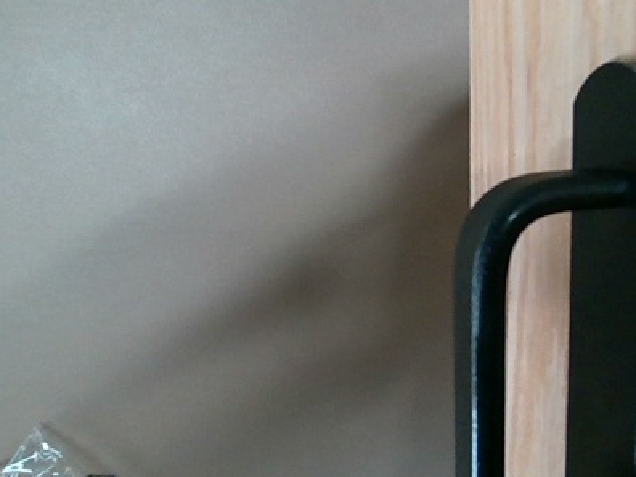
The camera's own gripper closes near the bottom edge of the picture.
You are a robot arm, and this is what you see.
The picture puts the handle @ (477, 394) at a depth of 11.9 cm.
The up/down move of the end effector in its own frame that lines it up with the handle @ (477, 394) is 3.3 cm up.
The left/right displacement of the handle @ (477, 394) relative to the tool tip is 3.7 cm to the right.
